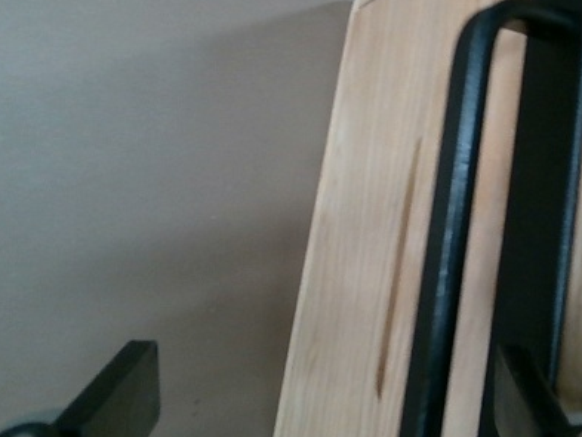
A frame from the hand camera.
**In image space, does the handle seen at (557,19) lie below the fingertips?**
No.

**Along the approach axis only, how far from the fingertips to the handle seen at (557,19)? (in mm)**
~22 mm.

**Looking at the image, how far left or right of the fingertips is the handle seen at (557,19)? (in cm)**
7.0 cm right.

